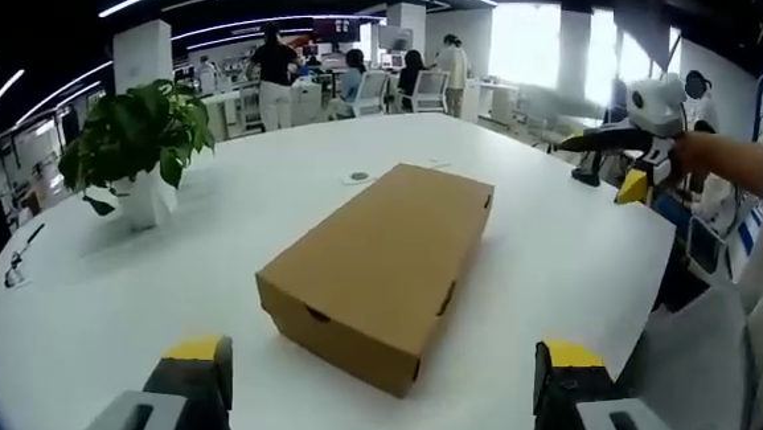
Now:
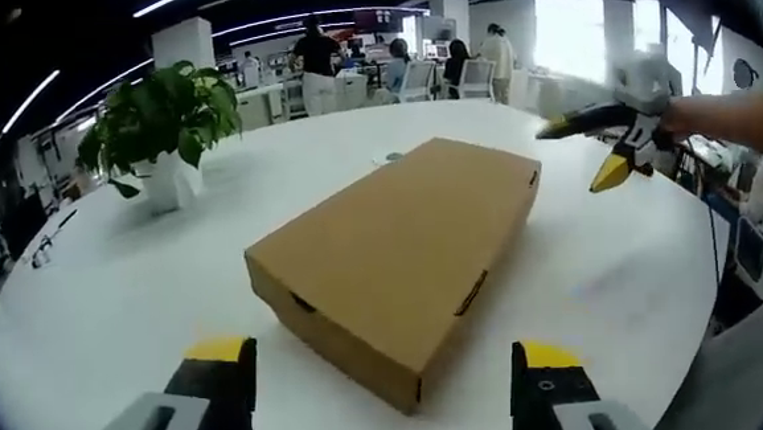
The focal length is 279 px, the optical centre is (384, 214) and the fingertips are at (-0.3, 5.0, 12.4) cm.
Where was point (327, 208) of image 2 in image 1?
[321, 233]
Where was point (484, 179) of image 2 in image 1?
[447, 207]
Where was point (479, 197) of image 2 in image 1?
[444, 224]
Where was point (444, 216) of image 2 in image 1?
[418, 241]
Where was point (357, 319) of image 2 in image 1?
[364, 323]
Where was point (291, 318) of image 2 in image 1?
[294, 327]
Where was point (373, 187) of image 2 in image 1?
[357, 213]
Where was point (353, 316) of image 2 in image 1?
[359, 320]
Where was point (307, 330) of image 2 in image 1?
[312, 335]
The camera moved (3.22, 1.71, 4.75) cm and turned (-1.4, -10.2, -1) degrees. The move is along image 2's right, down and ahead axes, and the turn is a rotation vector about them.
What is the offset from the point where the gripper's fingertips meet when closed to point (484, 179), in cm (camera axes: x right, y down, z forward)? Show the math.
Match in image 1: (447, 207)
Lens distortion: too large to triangulate
Depth ≈ 26.6 cm
Right of the camera ≈ 10.0 cm
Down from the camera ≈ -3.6 cm
Offset = (right, down, depth) − fingertips = (10.0, -3.6, 26.6) − (-0.3, 5.0, 12.4) = (10.3, -8.6, 14.2) cm
Between the fingers? no
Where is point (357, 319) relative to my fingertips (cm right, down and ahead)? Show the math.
Match in image 1: (364, 323)
Lens distortion: small
Without the rotation = (364, 323) rotated by (1.4, 10.2, 1) degrees = (412, 316)
Parallax in x = 412 − 357 = 55 px
Pixels from centre = 412 − 384 = 28 px
Depth = (focal length × move right − pixels from centre × move ahead) ÷ parallax = (279 × 3.22 − 28 × 4.75) ÷ 55 = (898.38 − 133) ÷ 55 = 765.38 ÷ 55 = 13.9 cm
Right of the camera ≈ -1.4 cm
Down from the camera ≈ 5.5 cm
Offset = (right, down, depth) − fingertips = (-1.4, 5.5, 13.9) − (-0.3, 5.0, 12.4) = (-1.1, 0.5, 1.5) cm
Between the fingers? maybe
